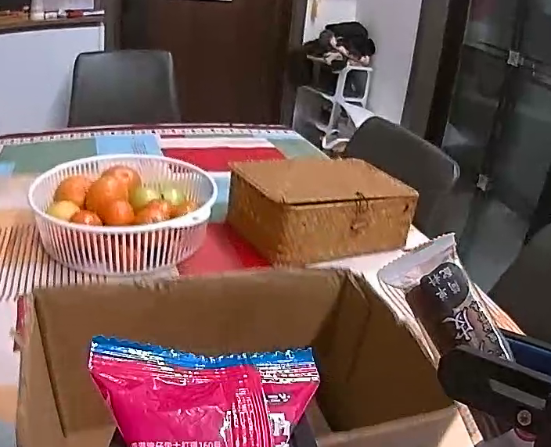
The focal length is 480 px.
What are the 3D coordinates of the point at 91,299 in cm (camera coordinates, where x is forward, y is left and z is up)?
(28.5, 11.6, -4.7)

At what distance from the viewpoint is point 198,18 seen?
7.397ft

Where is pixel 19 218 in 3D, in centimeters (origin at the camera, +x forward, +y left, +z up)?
(65.7, 38.3, 1.8)

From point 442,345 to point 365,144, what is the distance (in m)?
0.936

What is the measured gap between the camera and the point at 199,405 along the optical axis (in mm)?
98

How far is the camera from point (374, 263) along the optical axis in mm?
671

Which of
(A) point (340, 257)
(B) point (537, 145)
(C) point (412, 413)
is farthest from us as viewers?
(B) point (537, 145)

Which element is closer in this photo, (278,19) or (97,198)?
(97,198)

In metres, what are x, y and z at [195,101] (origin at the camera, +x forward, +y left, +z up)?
(2.462, 0.405, 0.649)

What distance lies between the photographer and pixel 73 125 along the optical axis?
152.9 cm

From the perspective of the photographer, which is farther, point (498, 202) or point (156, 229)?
point (498, 202)

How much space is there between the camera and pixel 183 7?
220.2 centimetres

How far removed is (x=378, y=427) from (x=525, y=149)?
161.1 centimetres

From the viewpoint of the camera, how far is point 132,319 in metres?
0.302

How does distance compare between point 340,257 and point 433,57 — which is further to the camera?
point 433,57

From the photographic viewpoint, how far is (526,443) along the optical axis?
0.131m

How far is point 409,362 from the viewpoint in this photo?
11.22 inches

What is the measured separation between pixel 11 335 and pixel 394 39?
2.041 m

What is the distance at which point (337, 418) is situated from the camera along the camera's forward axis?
36.5cm

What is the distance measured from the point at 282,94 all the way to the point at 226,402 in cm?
244.6

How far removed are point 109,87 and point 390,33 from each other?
1271 millimetres

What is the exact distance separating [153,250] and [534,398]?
18.90 inches

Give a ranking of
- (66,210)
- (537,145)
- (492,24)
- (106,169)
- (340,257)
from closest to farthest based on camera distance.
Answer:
(66,210) < (340,257) < (106,169) < (537,145) < (492,24)
